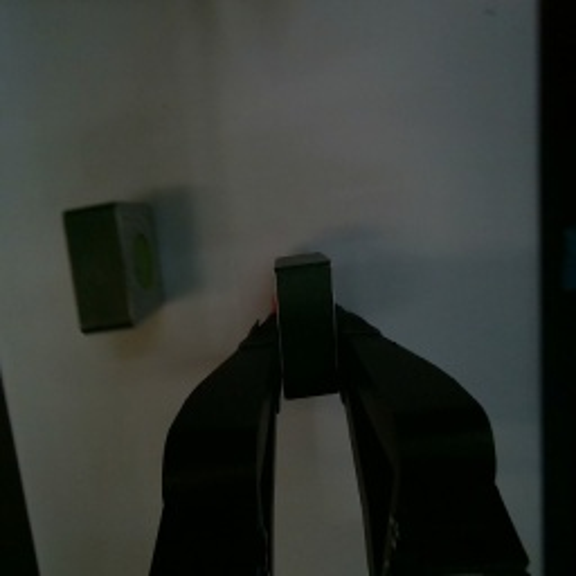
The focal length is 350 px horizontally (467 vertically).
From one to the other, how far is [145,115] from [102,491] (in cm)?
14.2

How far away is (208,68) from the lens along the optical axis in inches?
6.20

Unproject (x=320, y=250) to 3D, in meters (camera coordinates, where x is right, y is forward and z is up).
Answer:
(0.014, 0.168, 0.013)

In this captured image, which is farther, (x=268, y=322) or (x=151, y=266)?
(x=151, y=266)

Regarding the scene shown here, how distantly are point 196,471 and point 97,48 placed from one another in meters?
0.153

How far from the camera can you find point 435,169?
0.541 ft

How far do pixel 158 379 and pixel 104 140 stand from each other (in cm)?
8.8

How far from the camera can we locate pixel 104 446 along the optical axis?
6.96 inches

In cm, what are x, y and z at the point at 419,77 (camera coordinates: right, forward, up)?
(5.9, 16.0, 7.3)

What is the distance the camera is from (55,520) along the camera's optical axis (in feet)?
0.593

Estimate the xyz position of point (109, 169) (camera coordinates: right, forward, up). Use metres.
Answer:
(-0.084, 0.161, 0.041)

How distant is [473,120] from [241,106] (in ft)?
0.354

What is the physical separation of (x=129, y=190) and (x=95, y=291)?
0.045 meters

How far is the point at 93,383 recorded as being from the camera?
17.3 cm

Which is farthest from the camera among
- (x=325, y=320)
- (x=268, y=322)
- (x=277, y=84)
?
(x=277, y=84)

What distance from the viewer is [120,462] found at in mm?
178

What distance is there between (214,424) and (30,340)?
14.5 centimetres

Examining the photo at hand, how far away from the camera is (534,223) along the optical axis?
0.555 feet

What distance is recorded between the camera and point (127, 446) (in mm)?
177

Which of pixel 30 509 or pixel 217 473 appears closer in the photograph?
pixel 217 473

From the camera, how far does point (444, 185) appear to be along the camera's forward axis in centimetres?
16.6

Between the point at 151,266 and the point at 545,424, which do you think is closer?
the point at 151,266

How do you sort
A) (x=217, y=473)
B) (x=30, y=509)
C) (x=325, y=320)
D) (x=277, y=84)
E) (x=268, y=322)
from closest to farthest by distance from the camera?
(x=217, y=473) < (x=325, y=320) < (x=268, y=322) < (x=277, y=84) < (x=30, y=509)
